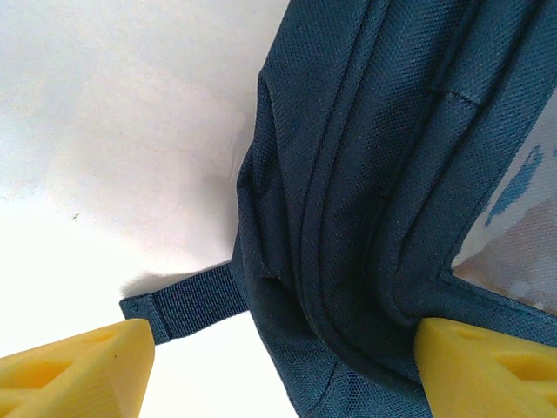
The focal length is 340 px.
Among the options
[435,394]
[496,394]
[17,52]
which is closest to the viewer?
[496,394]

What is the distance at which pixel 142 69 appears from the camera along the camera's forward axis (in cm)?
15.3

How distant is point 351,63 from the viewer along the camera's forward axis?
0.083 metres

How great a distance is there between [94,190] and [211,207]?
0.052m

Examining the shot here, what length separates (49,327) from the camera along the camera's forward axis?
0.492 ft

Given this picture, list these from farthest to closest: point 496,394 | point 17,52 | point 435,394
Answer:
point 17,52, point 435,394, point 496,394

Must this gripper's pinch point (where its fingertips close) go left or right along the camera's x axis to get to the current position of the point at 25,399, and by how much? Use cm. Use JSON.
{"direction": "left", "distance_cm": 4.5}

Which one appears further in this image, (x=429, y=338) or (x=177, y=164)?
(x=177, y=164)

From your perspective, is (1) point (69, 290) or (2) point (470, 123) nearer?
(2) point (470, 123)

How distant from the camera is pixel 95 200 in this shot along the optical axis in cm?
15.2

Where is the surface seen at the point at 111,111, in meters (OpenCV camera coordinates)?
(-0.075, -0.043, 0.151)

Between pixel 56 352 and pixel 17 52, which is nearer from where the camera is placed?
pixel 56 352

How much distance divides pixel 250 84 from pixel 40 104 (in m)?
0.092

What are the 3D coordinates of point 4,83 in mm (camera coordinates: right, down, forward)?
(-117, -53, 144)

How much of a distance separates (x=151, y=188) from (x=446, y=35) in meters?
0.127

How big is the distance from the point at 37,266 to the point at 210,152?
9.0cm

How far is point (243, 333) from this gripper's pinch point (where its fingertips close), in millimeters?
78

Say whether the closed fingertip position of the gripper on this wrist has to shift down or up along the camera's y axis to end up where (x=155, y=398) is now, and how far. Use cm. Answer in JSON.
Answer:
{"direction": "down", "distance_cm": 5.4}

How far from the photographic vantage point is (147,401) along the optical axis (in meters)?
0.158

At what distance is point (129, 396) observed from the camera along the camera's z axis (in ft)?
0.267

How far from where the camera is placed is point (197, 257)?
0.160 meters

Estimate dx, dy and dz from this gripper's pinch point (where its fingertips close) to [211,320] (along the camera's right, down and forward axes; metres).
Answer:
(-0.033, 0.017, 0.066)

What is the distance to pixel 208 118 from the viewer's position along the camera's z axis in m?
0.159

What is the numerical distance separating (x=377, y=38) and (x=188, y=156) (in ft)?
0.333

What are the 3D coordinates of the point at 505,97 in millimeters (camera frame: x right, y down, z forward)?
(51, -25, 77)

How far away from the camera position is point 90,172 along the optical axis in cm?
15.1

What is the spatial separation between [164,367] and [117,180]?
8.9 cm
